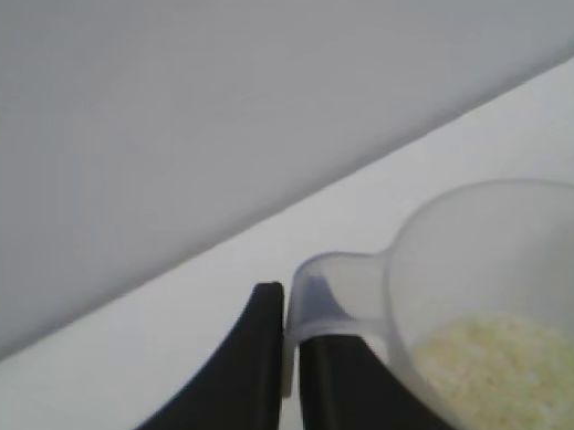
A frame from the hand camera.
Operator: Could you estimate how far point (250, 381) is from the camera?
A. 5cm
B. 8cm
Robot: B
Operator: Compare the depth of point (420, 139) and point (11, 261). Which is farther?
A. point (11, 261)
B. point (420, 139)
Robot: B
Operator: What's the z-distance of point (450, 114) from the camera?
A. 66cm
B. 41cm
Robot: B
Operator: Given point (514, 32) and point (33, 155), return the one farther from the camera.
A. point (33, 155)
B. point (514, 32)
Robot: B
Operator: Say the depth of point (382, 168).
A. 23cm
B. 59cm
C. 95cm
D. 37cm
Robot: D
Operator: What is the distance between point (420, 139) and point (11, 261), measured point to point?
A. 26cm
B. 43cm
Robot: A
